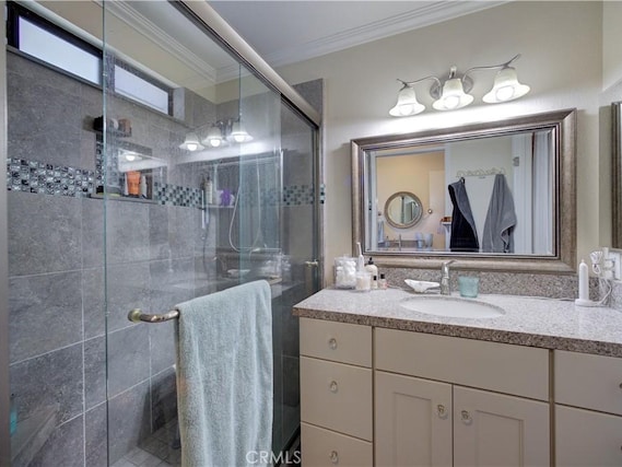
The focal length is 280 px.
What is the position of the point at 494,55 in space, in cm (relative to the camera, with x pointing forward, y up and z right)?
(143, 90, 93)

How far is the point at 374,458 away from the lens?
1.14 meters

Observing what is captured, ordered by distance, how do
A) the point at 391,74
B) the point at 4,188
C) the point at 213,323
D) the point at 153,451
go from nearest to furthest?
the point at 4,188 → the point at 213,323 → the point at 153,451 → the point at 391,74

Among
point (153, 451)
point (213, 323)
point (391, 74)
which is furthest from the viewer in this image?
point (391, 74)

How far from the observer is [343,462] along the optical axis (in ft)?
3.88

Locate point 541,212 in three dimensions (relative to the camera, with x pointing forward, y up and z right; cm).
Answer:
(137, 10, 111)

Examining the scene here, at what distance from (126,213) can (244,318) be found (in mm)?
606

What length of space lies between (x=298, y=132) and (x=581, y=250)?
153 centimetres

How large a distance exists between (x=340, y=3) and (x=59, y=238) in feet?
5.60

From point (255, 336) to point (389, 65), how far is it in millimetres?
1631

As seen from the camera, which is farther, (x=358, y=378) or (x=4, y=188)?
(x=358, y=378)

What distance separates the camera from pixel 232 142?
1360 mm

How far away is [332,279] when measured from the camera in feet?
5.87

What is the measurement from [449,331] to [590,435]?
467 millimetres

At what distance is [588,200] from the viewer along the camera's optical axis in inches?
50.7

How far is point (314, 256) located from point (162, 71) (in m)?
1.24

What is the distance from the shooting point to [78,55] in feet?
3.81

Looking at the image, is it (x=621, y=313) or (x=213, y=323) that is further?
(x=621, y=313)

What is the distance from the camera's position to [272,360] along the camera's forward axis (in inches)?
49.4

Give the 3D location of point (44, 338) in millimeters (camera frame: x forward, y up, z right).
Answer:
(1051, -396, -1007)

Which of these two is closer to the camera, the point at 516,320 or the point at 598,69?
the point at 516,320

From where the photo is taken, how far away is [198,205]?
1.48 metres

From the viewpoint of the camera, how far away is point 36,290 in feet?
3.41
